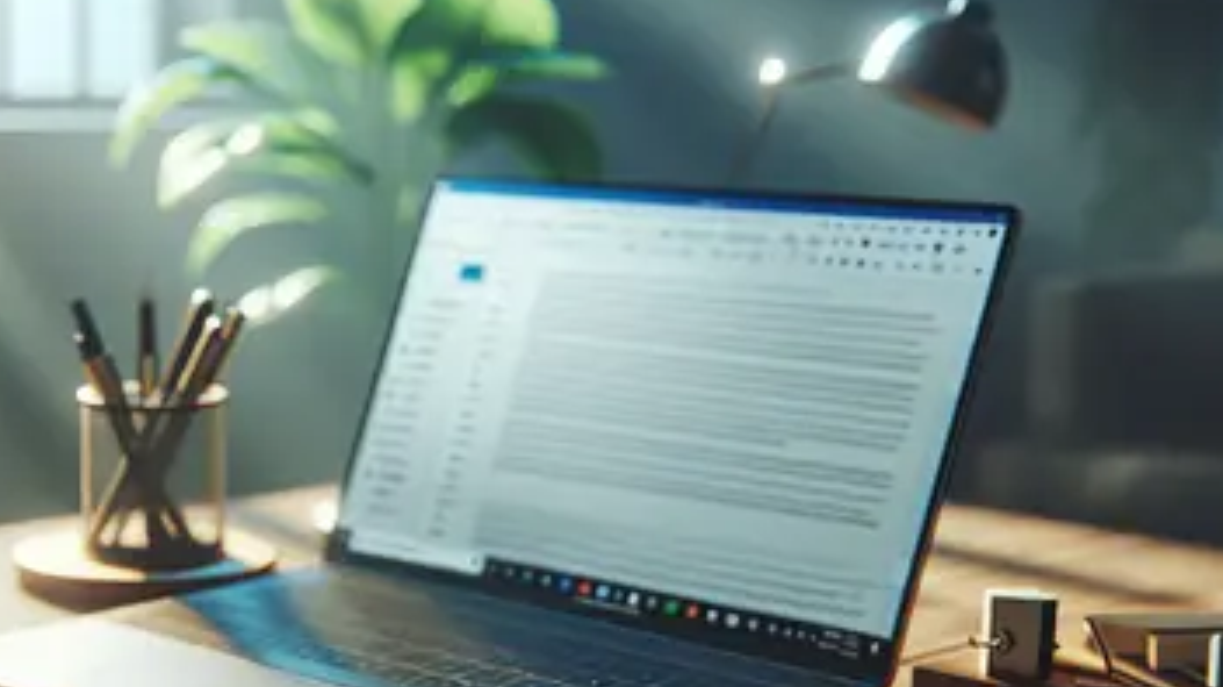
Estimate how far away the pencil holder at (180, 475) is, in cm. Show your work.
Edge pixels: (131, 382), (131, 569)
Physical size parallel to the image plane: about 12.2 cm
Apparent size = 569 - 382 = 187 px
Focal length: about 2090 px
Depth = focal length * physical size / apparent size = 2090 * 12.2 / 187 = 136.4 cm
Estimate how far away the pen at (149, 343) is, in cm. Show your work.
Edge pixels: (149, 288), (149, 398)
Physical size parallel to the image plane: about 7.6 cm
Apparent size = 398 - 288 = 110 px
Depth = focal length * physical size / apparent size = 2090 * 7.6 / 110 = 144.4 cm
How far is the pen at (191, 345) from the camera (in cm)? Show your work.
Edge pixels: (207, 290), (167, 402)
Physical size parallel to the image plane: about 7.9 cm
Apparent size = sqrt((207 - 167)^2 + (402 - 290)^2) = 119 px
Depth = focal length * physical size / apparent size = 2090 * 7.9 / 119 = 138.7 cm
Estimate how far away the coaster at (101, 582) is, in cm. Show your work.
Edge pixels: (13, 567), (276, 567)
Physical size parallel to the image plane: about 16.5 cm
Apparent size = 276 - 13 = 263 px
Depth = focal length * physical size / apparent size = 2090 * 16.5 / 263 = 131.1 cm
